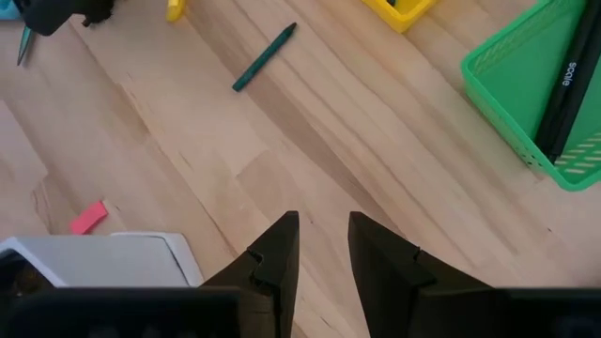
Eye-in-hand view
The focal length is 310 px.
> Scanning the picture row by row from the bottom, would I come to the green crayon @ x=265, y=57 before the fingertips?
No.
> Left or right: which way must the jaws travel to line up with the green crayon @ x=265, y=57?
Left.
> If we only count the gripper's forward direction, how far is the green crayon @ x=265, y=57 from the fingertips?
8.9 inches.
